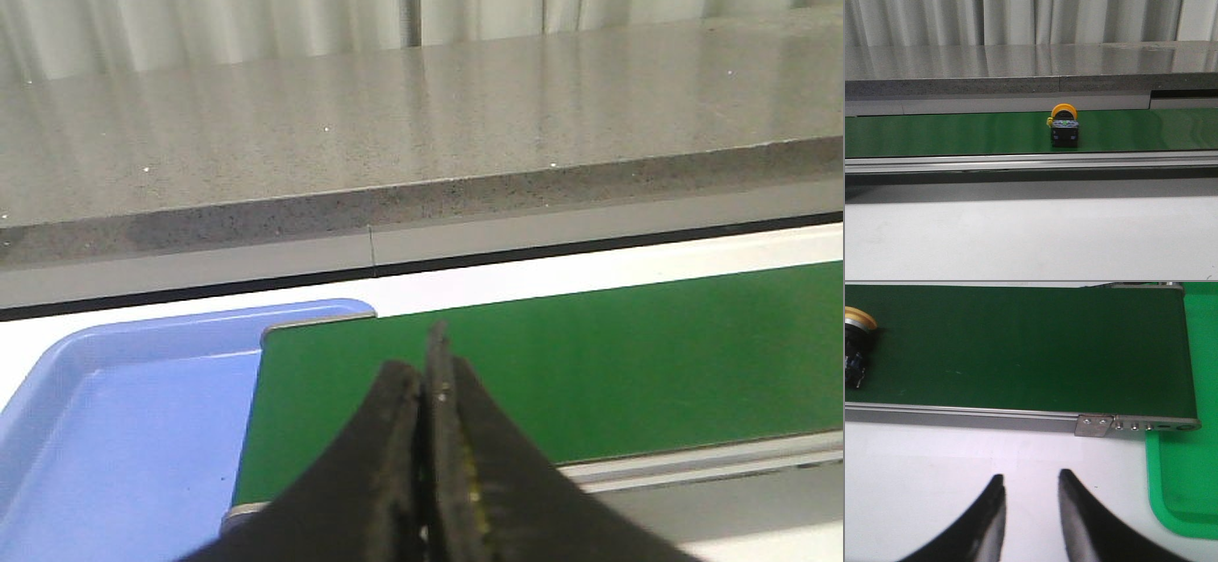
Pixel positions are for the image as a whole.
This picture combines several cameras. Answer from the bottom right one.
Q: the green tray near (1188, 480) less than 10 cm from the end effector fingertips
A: no
